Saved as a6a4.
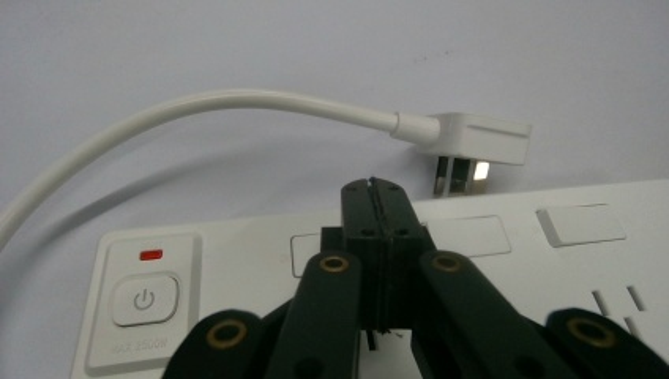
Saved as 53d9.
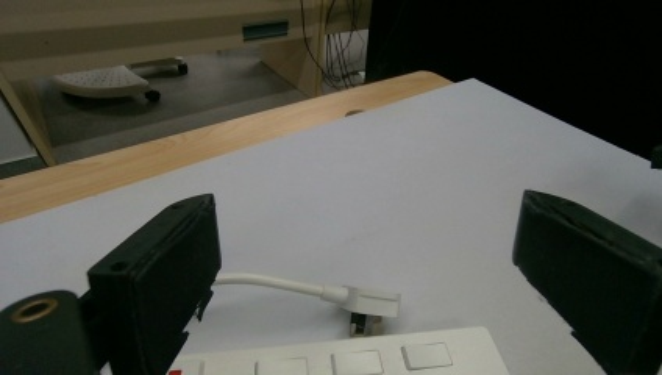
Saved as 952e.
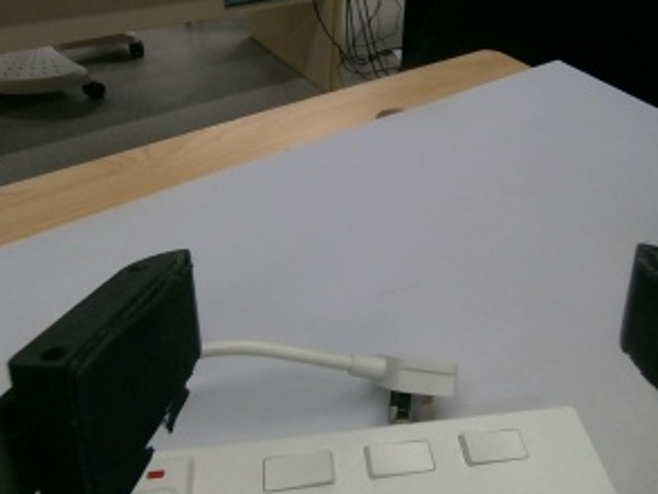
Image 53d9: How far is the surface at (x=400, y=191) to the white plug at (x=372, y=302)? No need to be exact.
16 cm
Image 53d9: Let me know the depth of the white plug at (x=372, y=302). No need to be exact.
22 cm
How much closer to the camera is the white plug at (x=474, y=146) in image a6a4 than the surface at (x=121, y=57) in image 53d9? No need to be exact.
105 cm
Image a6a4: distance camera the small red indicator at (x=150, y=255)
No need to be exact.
11 cm
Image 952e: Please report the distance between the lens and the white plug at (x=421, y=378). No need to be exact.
23 cm
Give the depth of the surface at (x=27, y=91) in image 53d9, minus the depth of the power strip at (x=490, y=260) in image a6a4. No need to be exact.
119 cm
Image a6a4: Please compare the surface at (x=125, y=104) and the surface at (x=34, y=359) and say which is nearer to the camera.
The surface at (x=34, y=359)
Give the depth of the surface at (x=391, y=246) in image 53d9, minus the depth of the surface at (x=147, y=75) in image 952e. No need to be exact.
-148 cm
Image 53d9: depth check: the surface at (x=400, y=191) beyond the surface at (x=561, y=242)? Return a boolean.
True
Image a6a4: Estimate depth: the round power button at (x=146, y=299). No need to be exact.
10 cm
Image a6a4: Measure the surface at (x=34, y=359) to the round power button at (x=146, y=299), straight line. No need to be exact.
5 cm
